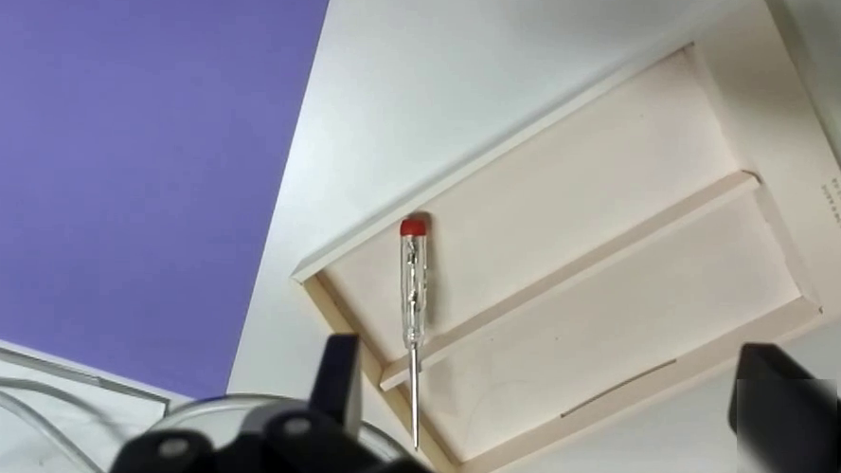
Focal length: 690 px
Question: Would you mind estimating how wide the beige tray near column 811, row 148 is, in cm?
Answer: 18.7 centimeters

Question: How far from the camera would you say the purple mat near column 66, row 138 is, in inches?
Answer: 16.0 inches

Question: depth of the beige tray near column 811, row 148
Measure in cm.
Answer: 36.0 centimeters

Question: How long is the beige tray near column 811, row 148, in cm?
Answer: 28.7 centimeters

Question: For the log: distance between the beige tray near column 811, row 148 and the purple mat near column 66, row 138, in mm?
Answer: 411 millimeters

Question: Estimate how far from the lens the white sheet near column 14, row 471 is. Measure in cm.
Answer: 49.1 centimeters

